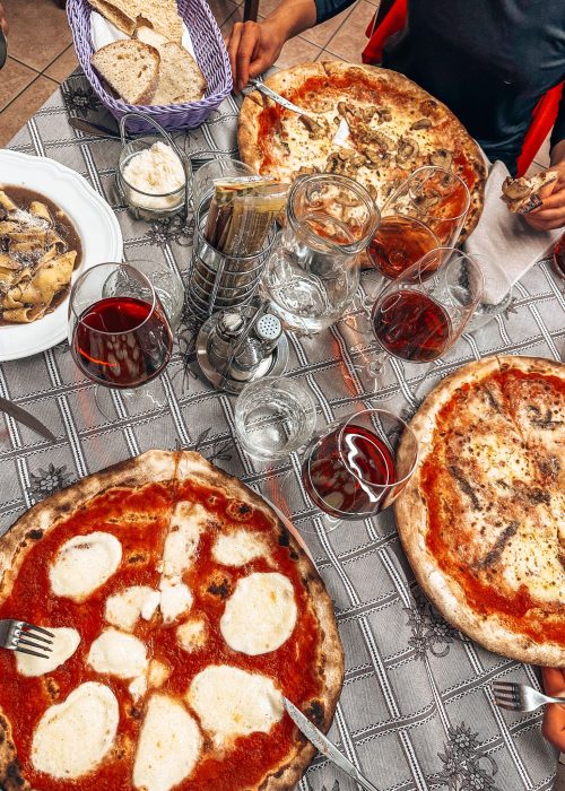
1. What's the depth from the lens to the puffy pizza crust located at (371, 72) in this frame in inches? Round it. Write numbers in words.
Forty-six inches
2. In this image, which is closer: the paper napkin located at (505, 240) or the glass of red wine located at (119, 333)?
The glass of red wine
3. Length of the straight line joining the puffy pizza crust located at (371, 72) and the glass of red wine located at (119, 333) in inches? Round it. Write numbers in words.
Twenty-two inches
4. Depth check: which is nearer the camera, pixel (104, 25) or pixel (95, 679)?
Pixel (95, 679)
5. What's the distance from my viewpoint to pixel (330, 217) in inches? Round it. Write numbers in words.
Thirty-seven inches
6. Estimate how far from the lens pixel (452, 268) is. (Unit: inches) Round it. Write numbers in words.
Thirty-eight inches
